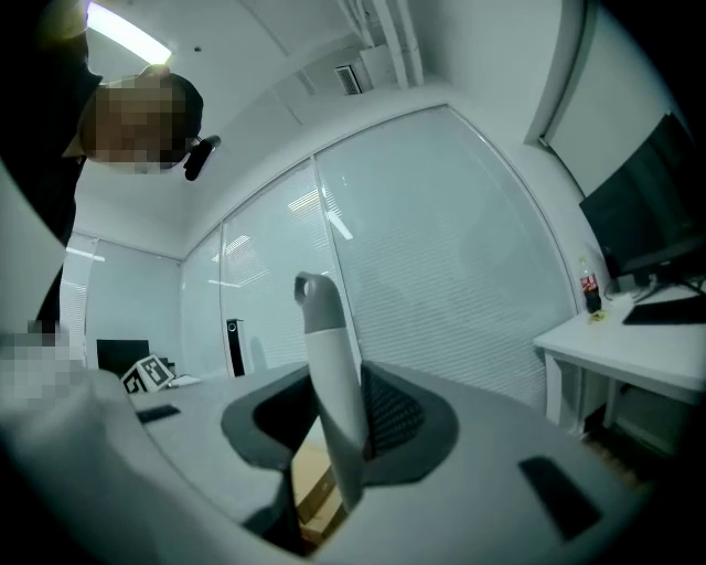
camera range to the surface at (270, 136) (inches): 55.6
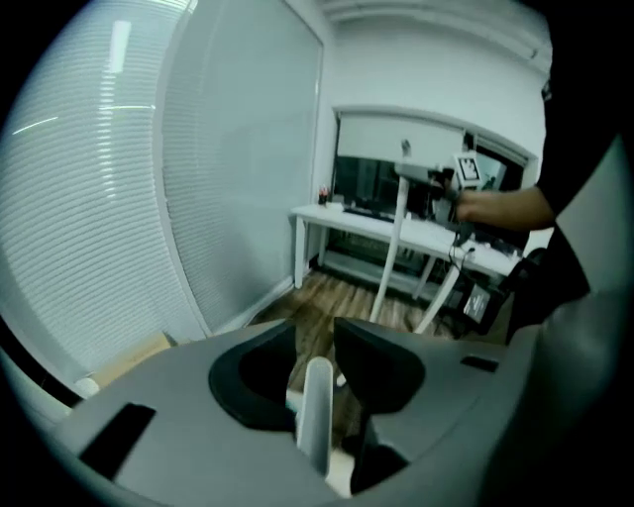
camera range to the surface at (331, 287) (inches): 58.6
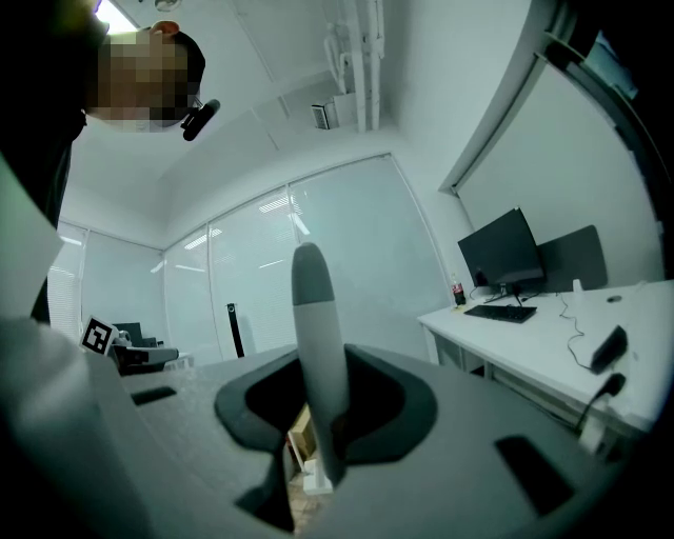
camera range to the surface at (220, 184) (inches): 68.9
